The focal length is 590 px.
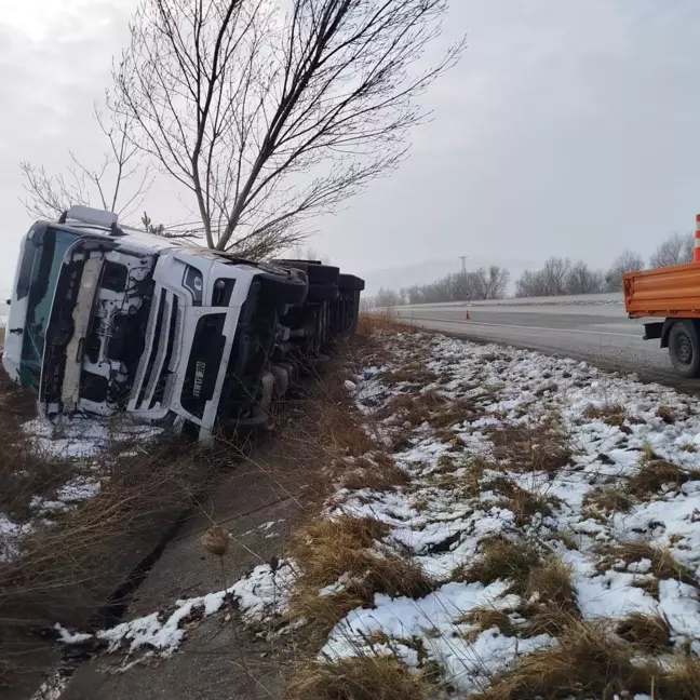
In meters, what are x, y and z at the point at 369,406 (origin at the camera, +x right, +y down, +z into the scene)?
(0.25, 0.71, 7.33)

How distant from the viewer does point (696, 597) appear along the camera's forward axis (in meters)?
2.48

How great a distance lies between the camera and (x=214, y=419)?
18.0 ft

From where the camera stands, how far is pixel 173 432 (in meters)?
5.45

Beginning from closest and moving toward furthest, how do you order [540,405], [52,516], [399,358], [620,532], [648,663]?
[648,663] < [620,532] < [52,516] < [540,405] < [399,358]

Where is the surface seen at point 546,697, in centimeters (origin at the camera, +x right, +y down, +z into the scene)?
(69, 123, 208)

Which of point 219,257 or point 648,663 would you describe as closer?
point 648,663

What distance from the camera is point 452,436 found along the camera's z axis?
5.28 meters

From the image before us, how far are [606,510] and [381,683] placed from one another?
1.84m

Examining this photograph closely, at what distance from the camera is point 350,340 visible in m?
12.5

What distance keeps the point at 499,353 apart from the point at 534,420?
4.19 metres

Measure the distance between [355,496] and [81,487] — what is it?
2.12 meters

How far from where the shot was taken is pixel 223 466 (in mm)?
5504

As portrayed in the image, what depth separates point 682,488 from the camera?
3.45 metres

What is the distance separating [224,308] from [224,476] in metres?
1.54

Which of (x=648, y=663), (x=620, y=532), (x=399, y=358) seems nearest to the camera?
(x=648, y=663)

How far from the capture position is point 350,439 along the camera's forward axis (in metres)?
5.41

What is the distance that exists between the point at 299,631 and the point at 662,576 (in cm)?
169

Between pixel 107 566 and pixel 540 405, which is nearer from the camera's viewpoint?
pixel 107 566

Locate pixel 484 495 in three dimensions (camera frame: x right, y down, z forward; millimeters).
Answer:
(880, 951, 3850)

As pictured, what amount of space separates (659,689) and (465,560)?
3.95 feet

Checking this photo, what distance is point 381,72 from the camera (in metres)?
10.7

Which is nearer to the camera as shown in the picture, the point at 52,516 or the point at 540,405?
the point at 52,516
